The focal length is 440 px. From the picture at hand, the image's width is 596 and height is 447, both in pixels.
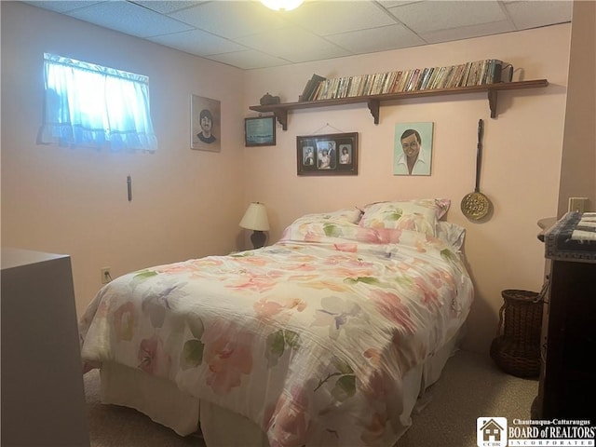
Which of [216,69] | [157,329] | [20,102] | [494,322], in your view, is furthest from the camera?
[216,69]

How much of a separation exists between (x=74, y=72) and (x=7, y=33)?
1.29 feet

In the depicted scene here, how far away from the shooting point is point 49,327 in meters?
0.84

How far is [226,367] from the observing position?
1.71 metres

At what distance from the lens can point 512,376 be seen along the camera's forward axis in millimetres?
2645

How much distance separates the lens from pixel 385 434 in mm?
1608

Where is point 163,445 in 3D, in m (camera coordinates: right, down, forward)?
(-0.59, 0.98, 1.94)

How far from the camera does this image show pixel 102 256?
301 cm

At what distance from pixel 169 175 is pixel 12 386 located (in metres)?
2.78

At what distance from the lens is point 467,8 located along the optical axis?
2.48 meters

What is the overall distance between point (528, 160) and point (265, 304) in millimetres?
2090

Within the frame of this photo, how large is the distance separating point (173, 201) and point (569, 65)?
2765mm

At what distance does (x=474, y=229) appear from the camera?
121 inches

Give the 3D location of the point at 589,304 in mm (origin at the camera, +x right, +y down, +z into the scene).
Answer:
(744, 208, 1124)

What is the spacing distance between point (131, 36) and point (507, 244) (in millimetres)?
2942

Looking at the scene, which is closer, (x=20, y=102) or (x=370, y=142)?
(x=20, y=102)

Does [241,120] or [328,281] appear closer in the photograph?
[328,281]

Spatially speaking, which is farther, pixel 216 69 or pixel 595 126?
pixel 216 69

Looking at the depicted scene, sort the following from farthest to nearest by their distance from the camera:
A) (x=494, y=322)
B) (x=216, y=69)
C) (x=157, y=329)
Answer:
(x=216, y=69), (x=494, y=322), (x=157, y=329)

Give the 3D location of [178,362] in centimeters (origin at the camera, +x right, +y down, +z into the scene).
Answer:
(-50, 58, 185)

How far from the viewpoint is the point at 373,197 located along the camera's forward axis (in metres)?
3.46

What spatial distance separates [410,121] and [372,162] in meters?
0.42

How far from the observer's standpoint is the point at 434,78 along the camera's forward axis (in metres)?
3.06
